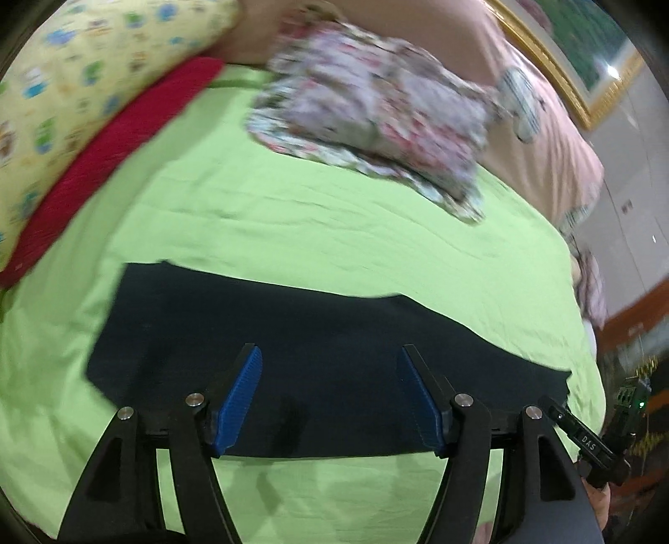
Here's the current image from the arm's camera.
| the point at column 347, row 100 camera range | 12 inches. |
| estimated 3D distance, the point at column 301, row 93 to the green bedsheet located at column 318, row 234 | 9 inches. |
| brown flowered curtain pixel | No brown flowered curtain in this image. |
